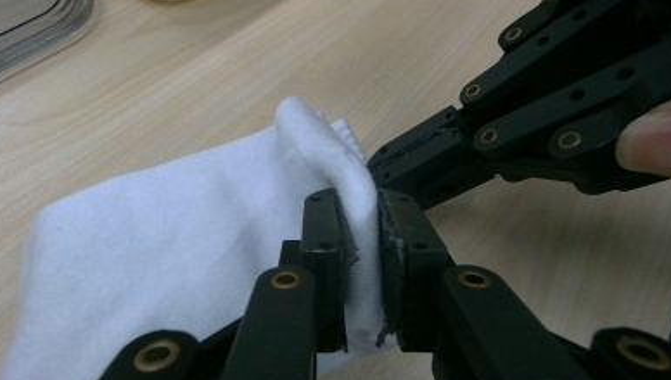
In this picture, how far from the camera is the white sock located at (175, 246)? A rough figure will do.
10 centimeters
If I'm looking through this camera, how far away is the wooden table located at (246, 64)? A rough figure will do.
18 centimeters
How far away from the viewer does the point at (355, 225) sit? A rough figure will do.
9 centimeters
Is the distance from the camera to the point at (331, 35) smaller than the distance from the camera to the point at (151, 225)? Write 1 for yes and 0 for no.
0
Ranking the point at (666, 254) and the point at (151, 303) by distance from the camera, which comes out farther?
the point at (666, 254)
Which is the more faraway one, the point at (552, 204) or the point at (291, 187)?
the point at (552, 204)
Report the point-to-point distance between the wooden table located at (246, 64) and the white sock located at (175, 246). A rough figure will do.
11 centimeters
